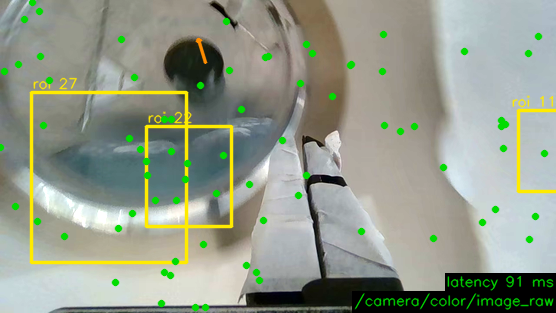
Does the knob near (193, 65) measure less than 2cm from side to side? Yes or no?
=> no
